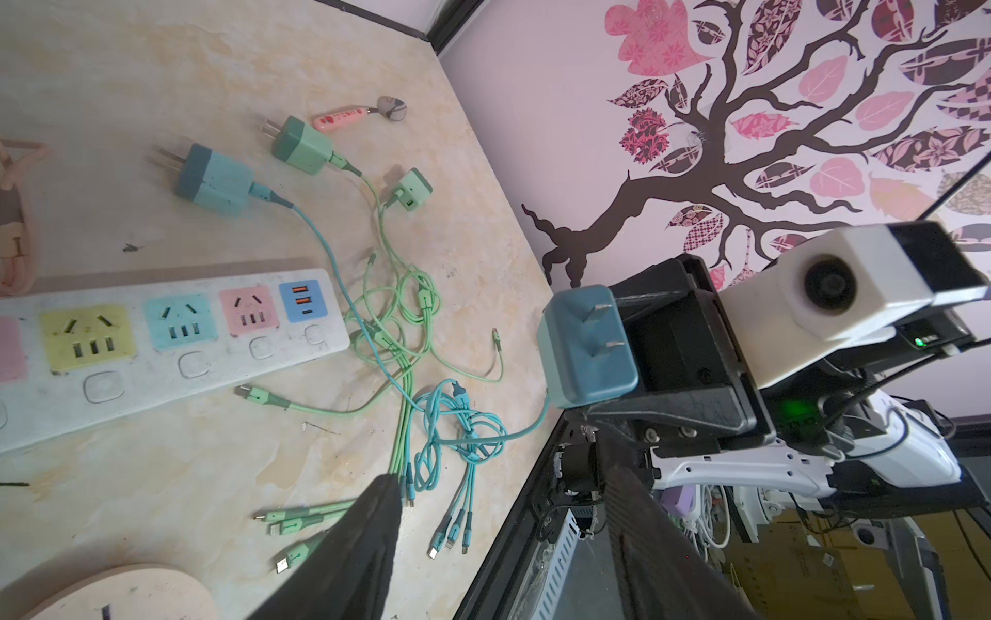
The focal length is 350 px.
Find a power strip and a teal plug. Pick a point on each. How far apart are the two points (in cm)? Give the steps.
Power strip: pixel (105, 354), depth ≈ 21.0 cm
Teal plug: pixel (301, 147), depth ≈ 35.8 cm
Offset in the image plane ≈ 18.1 cm
Depth offset = 35.8 − 21.0 = 14.8 cm
Total distance = √(offset in the image plane² + depth offset²) = √(18.1² + 14.8²) = 23.4 cm
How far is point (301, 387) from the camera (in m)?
0.314
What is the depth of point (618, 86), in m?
0.660
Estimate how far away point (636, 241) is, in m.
0.729
